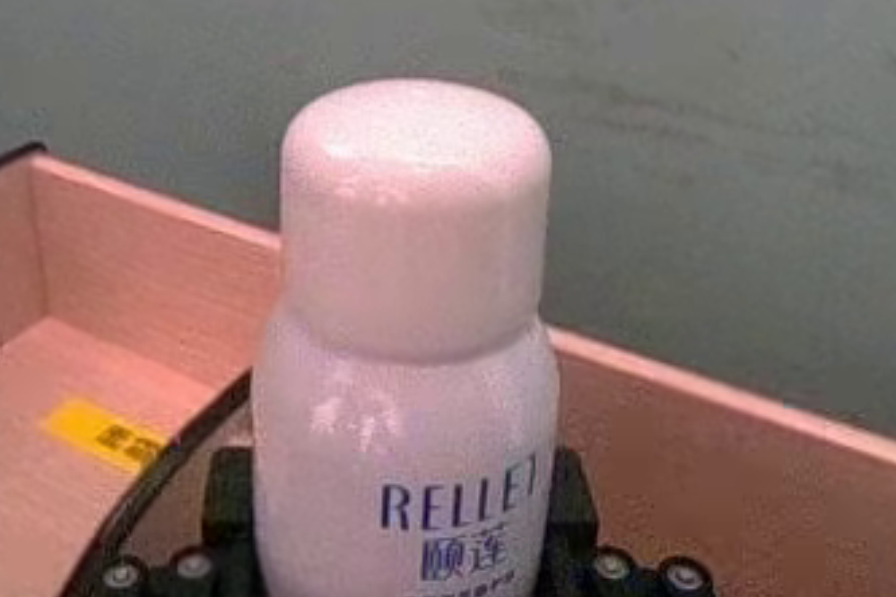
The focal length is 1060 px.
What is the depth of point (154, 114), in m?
0.39
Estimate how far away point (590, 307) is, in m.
0.31
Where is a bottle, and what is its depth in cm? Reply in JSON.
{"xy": [402, 377], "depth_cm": 12.2}
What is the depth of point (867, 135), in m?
0.25
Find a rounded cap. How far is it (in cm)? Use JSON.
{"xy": [415, 178], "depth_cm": 11.5}
